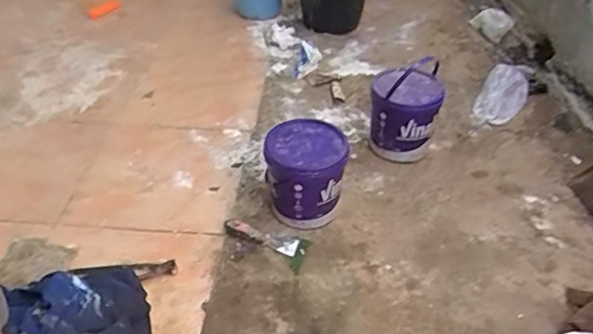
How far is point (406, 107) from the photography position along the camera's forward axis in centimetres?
141.8

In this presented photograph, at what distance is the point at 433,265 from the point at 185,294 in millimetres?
536

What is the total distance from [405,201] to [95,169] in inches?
31.62

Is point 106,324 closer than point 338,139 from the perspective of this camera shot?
Yes

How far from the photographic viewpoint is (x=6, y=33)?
2114mm

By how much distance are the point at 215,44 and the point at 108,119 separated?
58.6 centimetres

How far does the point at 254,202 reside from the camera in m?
1.392

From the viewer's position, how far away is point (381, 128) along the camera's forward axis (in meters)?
1.482

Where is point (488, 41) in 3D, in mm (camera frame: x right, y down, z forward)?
(714, -465, 2127)

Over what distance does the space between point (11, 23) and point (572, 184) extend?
1999 millimetres

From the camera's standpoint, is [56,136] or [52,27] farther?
[52,27]

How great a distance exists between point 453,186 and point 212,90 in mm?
830

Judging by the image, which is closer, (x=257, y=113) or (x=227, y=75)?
(x=257, y=113)

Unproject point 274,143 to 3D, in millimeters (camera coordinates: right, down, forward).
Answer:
(-49, -52, 1287)

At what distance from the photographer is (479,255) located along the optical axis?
1.263 meters

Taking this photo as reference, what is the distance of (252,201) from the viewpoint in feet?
4.570

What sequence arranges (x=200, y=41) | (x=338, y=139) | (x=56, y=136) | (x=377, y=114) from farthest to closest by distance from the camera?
(x=200, y=41) > (x=56, y=136) > (x=377, y=114) > (x=338, y=139)

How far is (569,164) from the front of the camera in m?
1.526

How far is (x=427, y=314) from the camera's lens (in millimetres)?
1138

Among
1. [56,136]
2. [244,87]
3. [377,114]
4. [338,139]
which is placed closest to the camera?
[338,139]

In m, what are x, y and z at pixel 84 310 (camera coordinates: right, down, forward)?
(-0.390, 0.264, 1.061)

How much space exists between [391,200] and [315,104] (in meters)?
0.481

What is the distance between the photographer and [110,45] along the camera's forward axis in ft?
6.843
